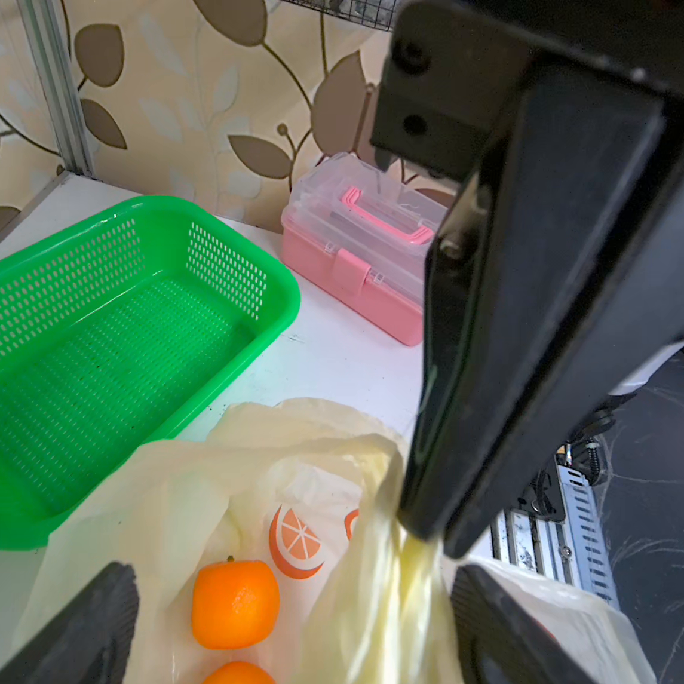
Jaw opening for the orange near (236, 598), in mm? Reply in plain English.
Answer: The real-world width of the orange near (236, 598) is close to 71 mm.
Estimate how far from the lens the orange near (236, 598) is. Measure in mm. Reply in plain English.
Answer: The camera sees the orange near (236, 598) at a depth of 321 mm.
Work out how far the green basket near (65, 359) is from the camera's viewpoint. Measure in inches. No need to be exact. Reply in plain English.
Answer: The depth of the green basket near (65, 359) is 19 in.
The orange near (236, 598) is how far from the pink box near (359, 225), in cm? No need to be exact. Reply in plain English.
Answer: The pink box near (359, 225) and the orange near (236, 598) are 42 cm apart.
